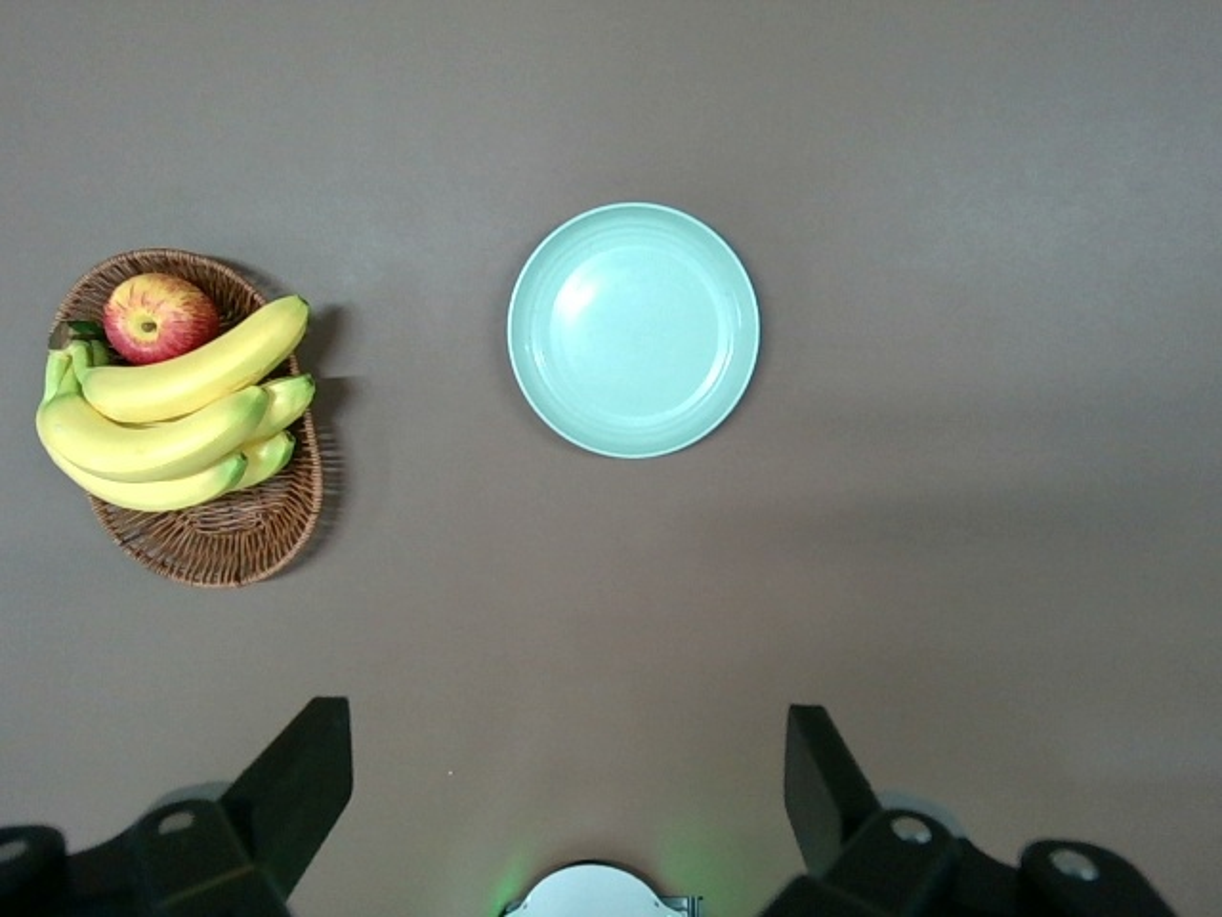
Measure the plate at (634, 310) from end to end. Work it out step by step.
True size: about 19.9 cm
Endpoints: (633, 203), (633, 457)
Size in pixels = 457 - 203 = 254 px
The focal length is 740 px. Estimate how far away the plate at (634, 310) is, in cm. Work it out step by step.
Distance from the camera = focal length * true size / size in pixels = 740 * 19.9 / 254 = 58.0 cm
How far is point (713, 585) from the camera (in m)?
0.651
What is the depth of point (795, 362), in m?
0.611
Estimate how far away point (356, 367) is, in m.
0.620
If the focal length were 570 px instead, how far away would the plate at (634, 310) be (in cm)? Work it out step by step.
Distance from the camera = focal length * true size / size in pixels = 570 * 19.9 / 254 = 44.7 cm
